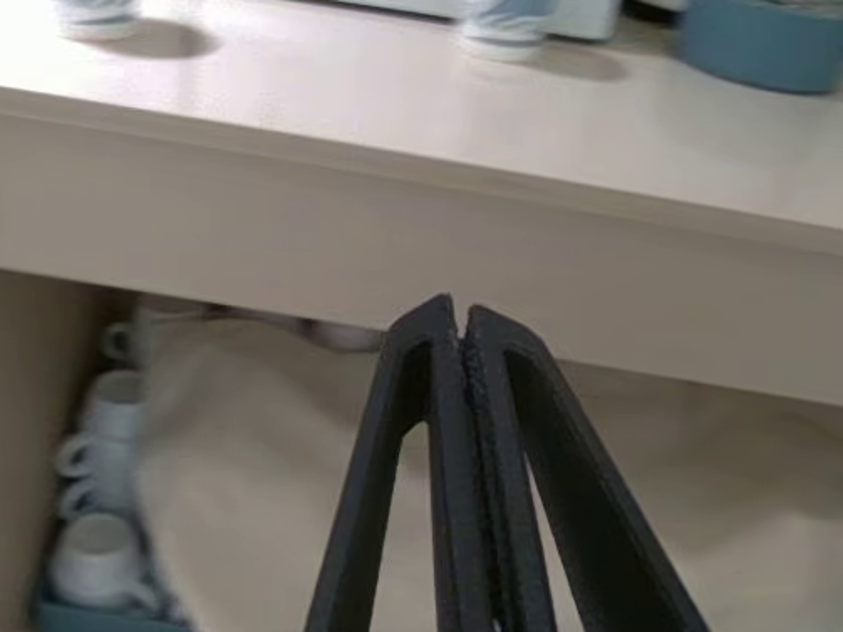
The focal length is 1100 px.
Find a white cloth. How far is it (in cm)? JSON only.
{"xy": [838, 517], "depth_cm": 80.4}
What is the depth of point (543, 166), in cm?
55.0
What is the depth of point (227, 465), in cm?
82.7
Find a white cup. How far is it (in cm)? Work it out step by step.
Pixel: (101, 570)
Edges: (51, 559), (146, 564)
Size in pixels = √((146 − 51)² + (564 − 559)²) = 95 px
Physical size ≈ 7.5 cm
Depth = focal length × physical size / size in pixels = 1100 × 7.5 / 95 = 86.8 cm
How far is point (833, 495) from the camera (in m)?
0.822
